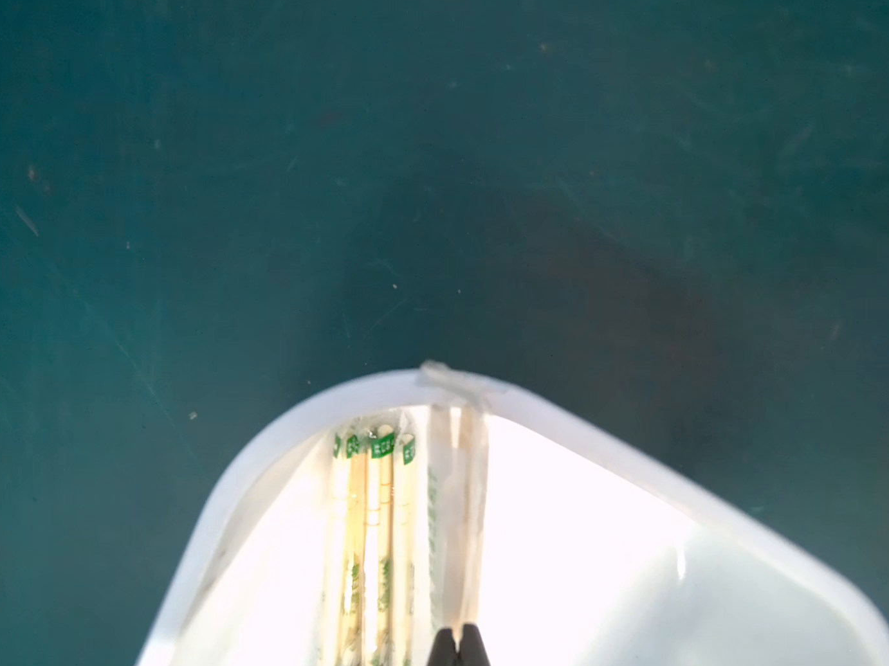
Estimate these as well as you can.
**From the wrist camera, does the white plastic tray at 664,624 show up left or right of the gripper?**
Right.

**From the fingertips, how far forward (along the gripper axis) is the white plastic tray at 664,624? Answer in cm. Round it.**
3 cm.

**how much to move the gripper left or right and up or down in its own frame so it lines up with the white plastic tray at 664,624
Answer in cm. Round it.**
Right by 7 cm, down by 5 cm.

